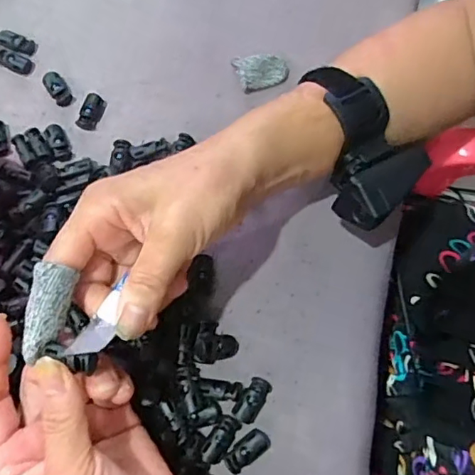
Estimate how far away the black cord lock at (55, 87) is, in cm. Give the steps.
Opposite edges: (46, 73), (69, 105)
True span ≈ 3.1 cm
Span in pixels = sqrt((69 - 46)^2 + (105 - 73)^2) = 39 px
Focal length ≈ 530 px
Distance = focal length * true span / span in pixels = 530 * 3.1 / 39 = 42.1 cm
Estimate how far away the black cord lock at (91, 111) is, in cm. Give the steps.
Opposite edges: (98, 94), (83, 130)
True span ≈ 2.9 cm
Span in pixels = sqrt((98 - 83)^2 + (130 - 94)^2) = 39 px
Distance = focal length * true span / span in pixels = 530 * 2.9 / 39 = 39.4 cm
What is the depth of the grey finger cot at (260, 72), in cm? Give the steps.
Opposite edges: (234, 71), (289, 71)
True span ≈ 4.4 cm
Span in pixels = 289 - 234 = 55 px
Distance = focal length * true span / span in pixels = 530 * 4.4 / 55 = 42.4 cm
